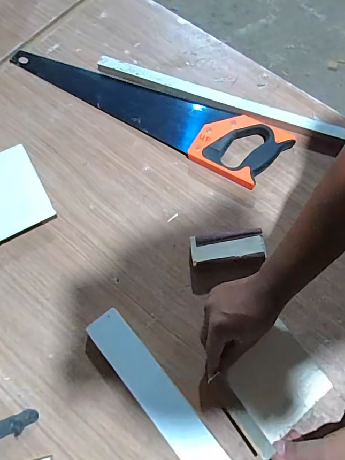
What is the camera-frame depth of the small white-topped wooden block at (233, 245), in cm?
51.7
